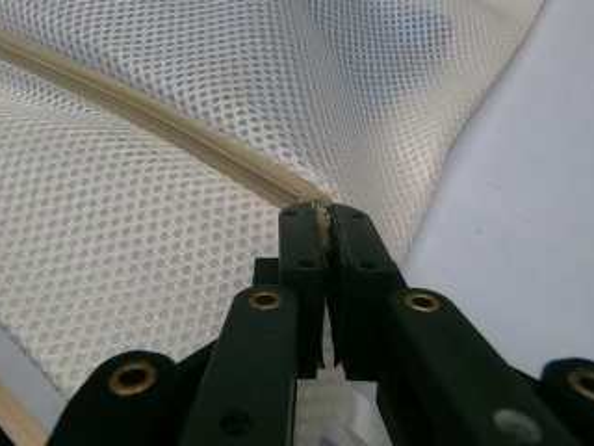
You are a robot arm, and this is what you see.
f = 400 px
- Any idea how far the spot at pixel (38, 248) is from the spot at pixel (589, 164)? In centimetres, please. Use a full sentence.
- The segment joining the spot at pixel (38, 248) and the spot at pixel (589, 164) has a length of 22.4 centimetres.
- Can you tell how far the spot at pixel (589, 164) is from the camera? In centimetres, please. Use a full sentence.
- From the lens, the spot at pixel (589, 164) is about 18.5 centimetres away.
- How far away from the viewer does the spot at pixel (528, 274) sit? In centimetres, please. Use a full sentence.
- The spot at pixel (528, 274) is at a depth of 15.6 centimetres.
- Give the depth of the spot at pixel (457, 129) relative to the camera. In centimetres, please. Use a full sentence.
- Seen from the camera, the spot at pixel (457, 129) lies at a depth of 19.5 centimetres.
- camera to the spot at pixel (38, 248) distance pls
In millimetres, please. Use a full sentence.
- Looking through the camera, the spot at pixel (38, 248) is about 122 millimetres away.
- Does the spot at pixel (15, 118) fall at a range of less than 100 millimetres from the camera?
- No.
